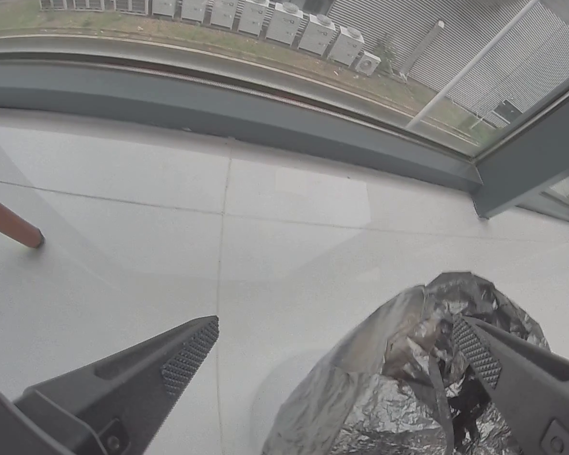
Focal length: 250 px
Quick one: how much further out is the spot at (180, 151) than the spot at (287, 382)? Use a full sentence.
The depth offset of the spot at (180, 151) relative to the spot at (287, 382) is 7.4cm.

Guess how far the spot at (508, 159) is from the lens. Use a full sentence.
The distance from the camera to the spot at (508, 159) comes out to 47.1cm.

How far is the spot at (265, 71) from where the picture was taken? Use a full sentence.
From the viewpoint of this photo, the spot at (265, 71) is 40.2cm away.

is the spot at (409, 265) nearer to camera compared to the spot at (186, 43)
Nope

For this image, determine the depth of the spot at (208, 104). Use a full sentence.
The distance from the camera to the spot at (208, 104) is 37.6cm.

